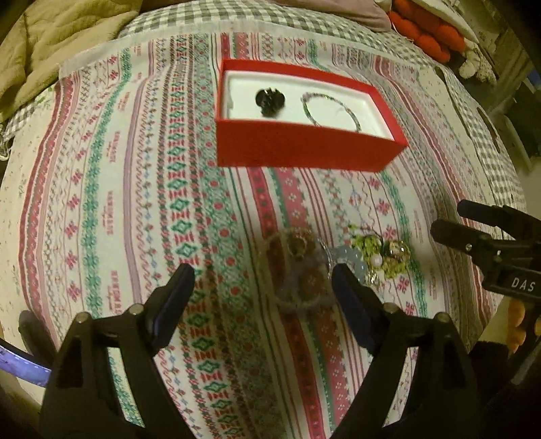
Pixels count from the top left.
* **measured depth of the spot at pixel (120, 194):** 15 centimeters.
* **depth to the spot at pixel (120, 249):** 14 centimeters.
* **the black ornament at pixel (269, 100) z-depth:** 15 centimeters.
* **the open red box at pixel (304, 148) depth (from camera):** 16 centimeters.
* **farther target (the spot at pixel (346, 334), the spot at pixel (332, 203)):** The spot at pixel (332, 203).
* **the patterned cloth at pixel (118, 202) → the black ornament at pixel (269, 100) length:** 15 centimeters.
